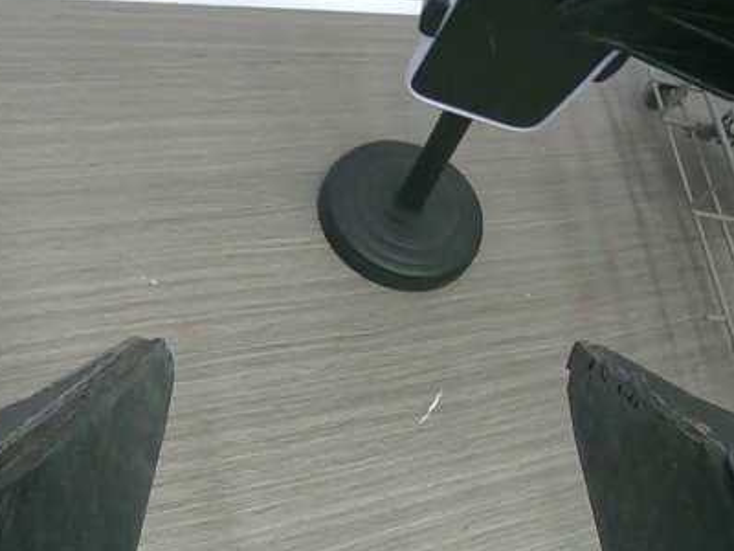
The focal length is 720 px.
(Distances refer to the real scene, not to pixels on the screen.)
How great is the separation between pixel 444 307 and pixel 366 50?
0.223m

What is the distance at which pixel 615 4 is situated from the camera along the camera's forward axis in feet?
0.859

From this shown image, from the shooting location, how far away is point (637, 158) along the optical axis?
22.99 inches

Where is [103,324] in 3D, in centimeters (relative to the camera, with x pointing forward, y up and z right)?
(39.3, -2.6, -14.2)

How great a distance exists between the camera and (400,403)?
41.8cm

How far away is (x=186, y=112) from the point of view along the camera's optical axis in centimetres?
47.9

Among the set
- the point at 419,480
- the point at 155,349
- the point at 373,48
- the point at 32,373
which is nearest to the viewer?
the point at 155,349

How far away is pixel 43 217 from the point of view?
414 mm

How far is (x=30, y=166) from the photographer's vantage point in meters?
0.427

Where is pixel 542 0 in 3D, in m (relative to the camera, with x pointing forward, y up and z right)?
(0.277, 0.107, 0.068)

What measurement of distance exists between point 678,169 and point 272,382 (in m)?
0.394

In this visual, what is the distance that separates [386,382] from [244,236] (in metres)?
0.124

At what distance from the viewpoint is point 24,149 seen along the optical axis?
432mm

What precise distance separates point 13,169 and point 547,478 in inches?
14.20

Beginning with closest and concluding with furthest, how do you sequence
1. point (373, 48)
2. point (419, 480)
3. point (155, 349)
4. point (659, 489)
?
point (659, 489)
point (155, 349)
point (419, 480)
point (373, 48)

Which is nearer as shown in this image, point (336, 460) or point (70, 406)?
point (70, 406)

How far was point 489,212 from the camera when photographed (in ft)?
1.674

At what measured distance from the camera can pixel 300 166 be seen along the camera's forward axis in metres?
0.483

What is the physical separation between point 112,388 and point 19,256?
1.052 ft

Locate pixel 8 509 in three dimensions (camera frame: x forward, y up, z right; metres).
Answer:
(0.083, -0.027, -0.041)

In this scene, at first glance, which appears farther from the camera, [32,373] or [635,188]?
[635,188]

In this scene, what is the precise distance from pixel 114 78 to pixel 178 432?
0.801 ft

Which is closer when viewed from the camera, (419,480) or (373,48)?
(419,480)
